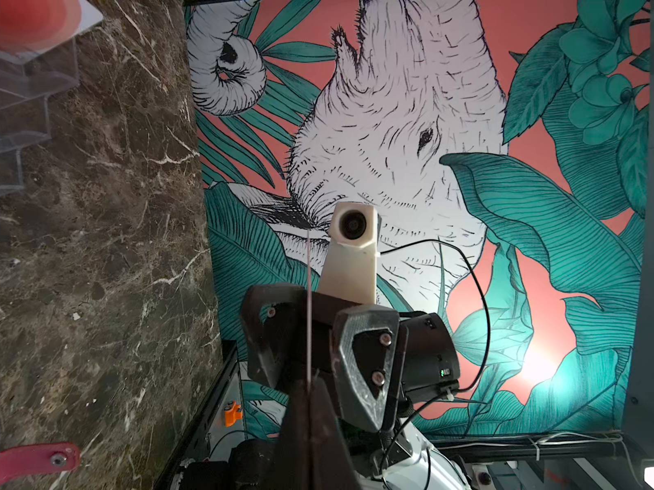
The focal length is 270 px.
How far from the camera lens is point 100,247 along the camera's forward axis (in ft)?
0.863

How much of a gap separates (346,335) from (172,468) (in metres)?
0.400

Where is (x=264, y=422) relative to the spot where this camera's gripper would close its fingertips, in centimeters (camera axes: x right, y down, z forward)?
(-15.4, 37.6, 61.0)

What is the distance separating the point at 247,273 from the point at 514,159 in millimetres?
639

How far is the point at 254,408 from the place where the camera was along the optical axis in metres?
0.698

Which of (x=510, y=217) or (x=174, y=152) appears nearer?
(x=174, y=152)

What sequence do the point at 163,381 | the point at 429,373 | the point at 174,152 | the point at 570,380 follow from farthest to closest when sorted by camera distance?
the point at 570,380 → the point at 174,152 → the point at 163,381 → the point at 429,373

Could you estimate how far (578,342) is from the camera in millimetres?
694

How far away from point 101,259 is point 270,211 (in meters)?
0.381

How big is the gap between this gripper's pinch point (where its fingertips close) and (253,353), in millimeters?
68

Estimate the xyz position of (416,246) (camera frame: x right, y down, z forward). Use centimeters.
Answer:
(20.1, 0.1, 64.6)

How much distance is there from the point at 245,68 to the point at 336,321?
2.046ft

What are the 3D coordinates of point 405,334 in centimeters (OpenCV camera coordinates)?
(5.5, 6.0, 20.4)

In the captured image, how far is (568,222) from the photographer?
2.122 feet

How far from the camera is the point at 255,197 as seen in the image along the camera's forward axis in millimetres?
616

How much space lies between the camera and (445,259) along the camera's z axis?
65.2cm

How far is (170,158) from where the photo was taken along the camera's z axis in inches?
16.10

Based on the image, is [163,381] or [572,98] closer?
[163,381]

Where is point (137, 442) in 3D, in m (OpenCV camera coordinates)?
(-0.216, 0.211, 0.303)

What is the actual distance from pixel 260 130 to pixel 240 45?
0.559 feet

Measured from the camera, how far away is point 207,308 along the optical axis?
1.687 feet

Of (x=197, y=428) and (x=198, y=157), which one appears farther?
(x=198, y=157)

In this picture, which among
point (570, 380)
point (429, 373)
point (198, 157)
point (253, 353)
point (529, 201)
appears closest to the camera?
point (253, 353)

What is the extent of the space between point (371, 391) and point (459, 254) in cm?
56.3

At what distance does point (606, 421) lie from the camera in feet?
2.398

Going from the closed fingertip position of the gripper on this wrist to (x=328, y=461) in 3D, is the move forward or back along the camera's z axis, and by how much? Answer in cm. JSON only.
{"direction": "back", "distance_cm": 3.3}

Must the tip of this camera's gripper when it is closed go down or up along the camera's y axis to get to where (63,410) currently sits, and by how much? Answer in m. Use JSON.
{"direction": "down", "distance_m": 0.081}
